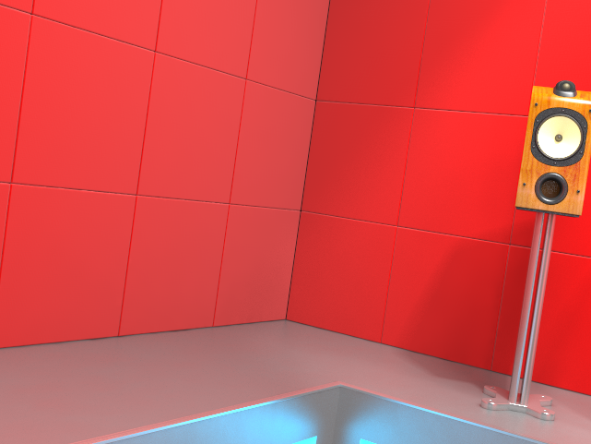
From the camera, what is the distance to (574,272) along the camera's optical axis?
9.77ft

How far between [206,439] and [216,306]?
48.7 inches

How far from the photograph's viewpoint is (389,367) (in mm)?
2972

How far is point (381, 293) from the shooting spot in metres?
3.45

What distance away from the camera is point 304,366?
2810 mm

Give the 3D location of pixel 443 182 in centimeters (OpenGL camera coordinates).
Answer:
(60, 16, -330)

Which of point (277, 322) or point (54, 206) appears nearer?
point (54, 206)

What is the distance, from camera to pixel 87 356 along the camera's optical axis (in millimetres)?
2567

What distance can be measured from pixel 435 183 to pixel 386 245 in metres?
0.34

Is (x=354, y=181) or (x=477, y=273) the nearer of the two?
(x=477, y=273)

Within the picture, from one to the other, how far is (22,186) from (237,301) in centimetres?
116

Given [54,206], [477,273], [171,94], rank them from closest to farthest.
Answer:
[54,206] < [171,94] < [477,273]

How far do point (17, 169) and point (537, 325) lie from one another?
5.46ft

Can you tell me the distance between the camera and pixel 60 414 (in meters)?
1.97

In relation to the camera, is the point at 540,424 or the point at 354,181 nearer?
the point at 540,424

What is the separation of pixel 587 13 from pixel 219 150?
1484mm

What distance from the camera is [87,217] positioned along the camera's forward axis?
2.73m

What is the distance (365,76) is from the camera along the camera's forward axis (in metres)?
3.54

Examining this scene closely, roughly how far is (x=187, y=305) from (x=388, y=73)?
128 cm

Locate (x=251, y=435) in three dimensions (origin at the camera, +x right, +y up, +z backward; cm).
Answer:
(-12, -59, -226)

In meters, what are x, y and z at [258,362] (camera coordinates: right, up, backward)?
(-0.12, -0.48, -2.79)

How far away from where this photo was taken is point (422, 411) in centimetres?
245

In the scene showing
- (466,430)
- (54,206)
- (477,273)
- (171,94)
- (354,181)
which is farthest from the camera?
(354,181)
